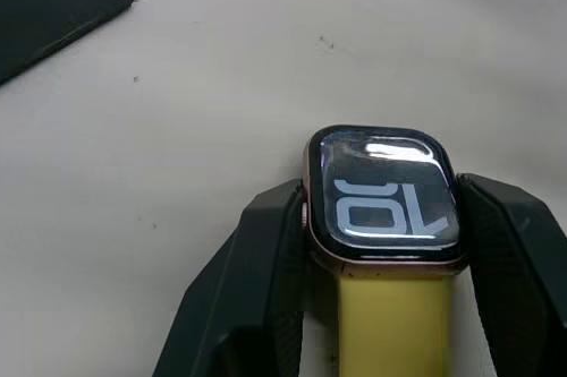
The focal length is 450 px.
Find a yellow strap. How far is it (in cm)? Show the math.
Pixel: (392, 318)
Opposite edges: (339, 348), (449, 348)
Size in pixels = 449 − 339 = 110 px
Physical size ≈ 2.2 cm
Depth = focal length × physical size / size in pixels = 450 × 2.2 / 110 = 9.0 cm
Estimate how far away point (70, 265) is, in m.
0.10
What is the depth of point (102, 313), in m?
0.09
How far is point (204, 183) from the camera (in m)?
0.11
